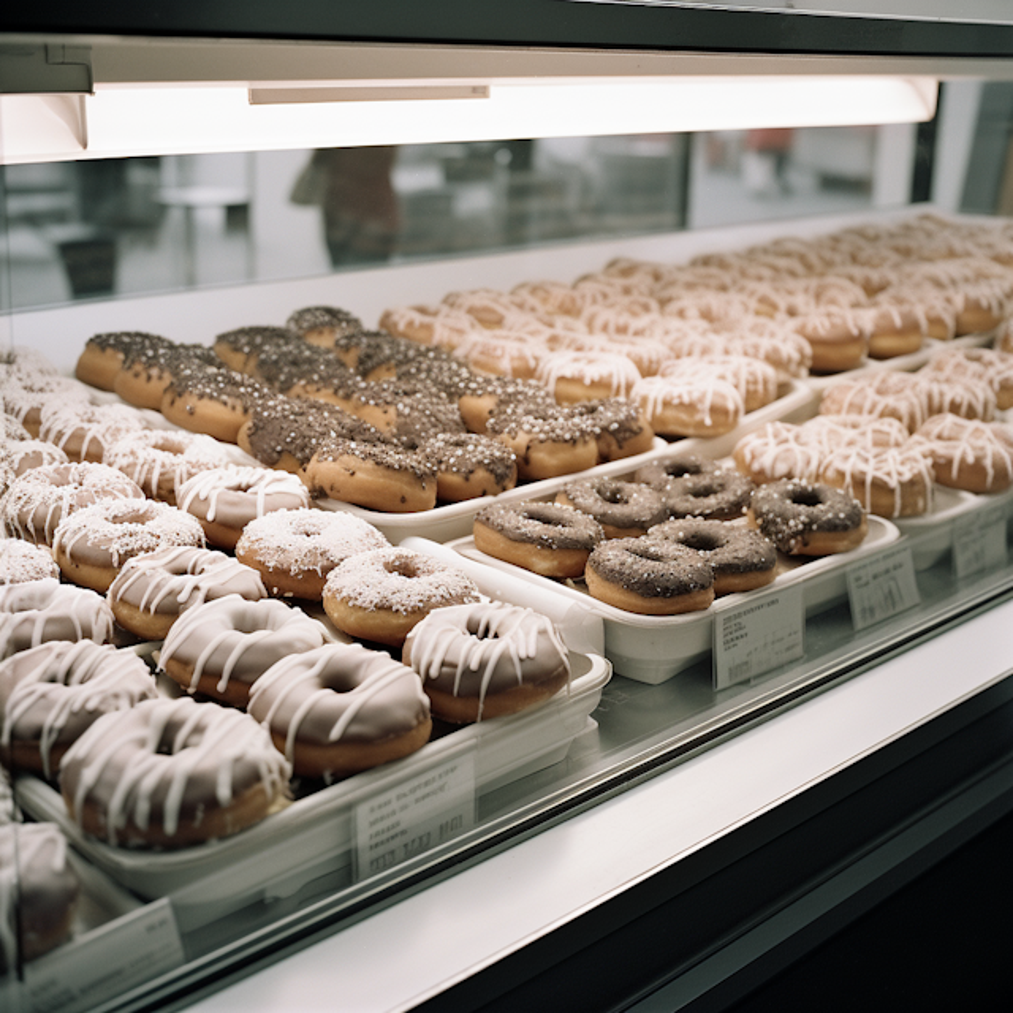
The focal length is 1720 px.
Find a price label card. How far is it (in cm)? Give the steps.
Location: (415, 815)
Opposite edges: (355, 858), (474, 773)
Apparent span = √((474 − 355)² + (858 − 773)²) = 146 px
Physical span ≈ 6.5 cm
Depth = focal length × physical span / apparent span = 1720 × 6.5 / 146 = 76.6 cm
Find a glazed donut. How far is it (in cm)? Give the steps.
Location: (171, 774)
Opposite edges: (60, 784), (287, 765)
Apparent span = √((287 − 60)² + (784 − 765)²) = 228 px
Physical span ≈ 9.3 cm
Depth = focal length × physical span / apparent span = 1720 × 9.3 / 228 = 70.2 cm
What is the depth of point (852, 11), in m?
0.86
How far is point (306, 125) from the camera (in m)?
0.97
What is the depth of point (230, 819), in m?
0.71
